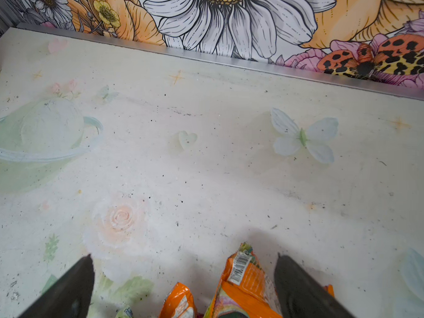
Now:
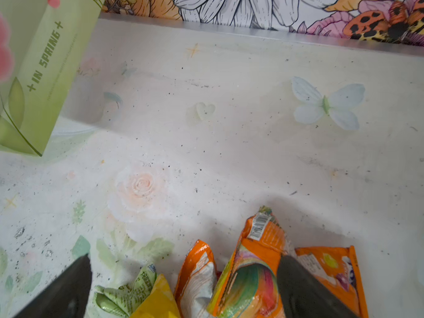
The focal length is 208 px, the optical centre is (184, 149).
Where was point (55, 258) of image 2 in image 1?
[21, 302]
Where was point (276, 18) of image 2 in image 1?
[255, 51]
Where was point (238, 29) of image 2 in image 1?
[220, 58]
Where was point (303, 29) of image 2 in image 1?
[281, 61]
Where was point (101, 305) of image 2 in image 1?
out of view
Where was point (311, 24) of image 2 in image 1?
[288, 58]
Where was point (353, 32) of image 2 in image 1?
[326, 67]
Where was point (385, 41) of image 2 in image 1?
[355, 77]
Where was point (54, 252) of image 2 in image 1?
[21, 294]
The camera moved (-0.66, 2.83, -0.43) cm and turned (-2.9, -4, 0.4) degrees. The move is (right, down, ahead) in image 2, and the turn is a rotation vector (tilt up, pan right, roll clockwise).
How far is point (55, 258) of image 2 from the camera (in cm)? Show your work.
Same point in image 1: (21, 302)
Lens distortion: small, but non-square pixels can throw off triangulation
Depth ≈ 31.4 cm
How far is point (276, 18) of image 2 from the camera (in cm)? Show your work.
Same point in image 1: (255, 51)
Lens distortion: small, but non-square pixels can throw off triangulation
Depth ≈ 39.9 cm
